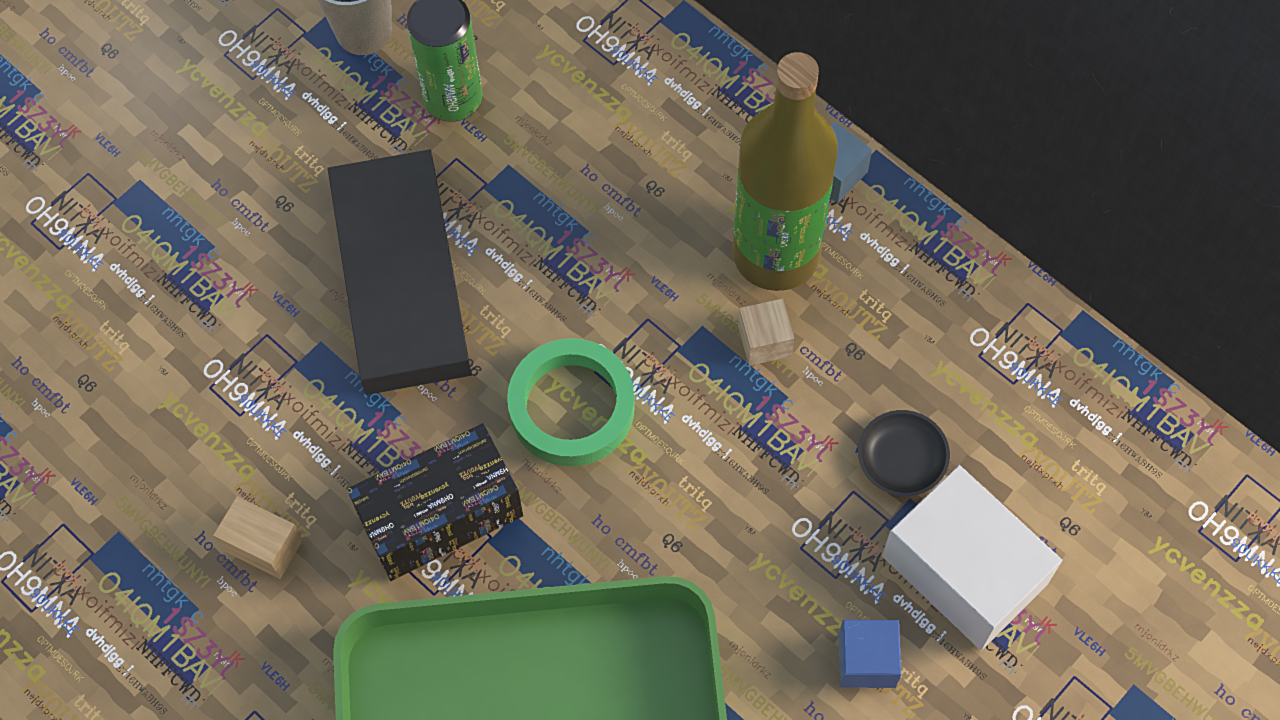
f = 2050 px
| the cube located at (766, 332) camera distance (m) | 1.69 |
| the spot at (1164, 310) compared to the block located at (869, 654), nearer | block located at (869, 654) |
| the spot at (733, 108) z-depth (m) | 1.82 |
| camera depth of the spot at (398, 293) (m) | 1.71 |
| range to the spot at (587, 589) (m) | 1.60 |
